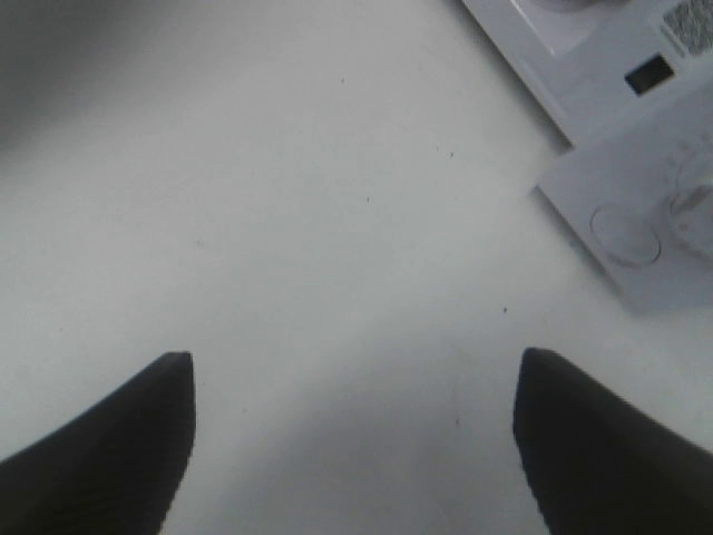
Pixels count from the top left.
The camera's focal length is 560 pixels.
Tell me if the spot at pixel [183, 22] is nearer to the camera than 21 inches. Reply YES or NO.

YES

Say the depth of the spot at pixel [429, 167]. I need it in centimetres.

31.1 centimetres

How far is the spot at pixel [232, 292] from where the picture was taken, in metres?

0.269 metres

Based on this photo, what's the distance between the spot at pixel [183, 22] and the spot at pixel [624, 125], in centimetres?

22.0 centimetres

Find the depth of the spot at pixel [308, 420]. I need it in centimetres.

26.5 centimetres

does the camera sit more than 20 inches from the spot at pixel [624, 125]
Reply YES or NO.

NO

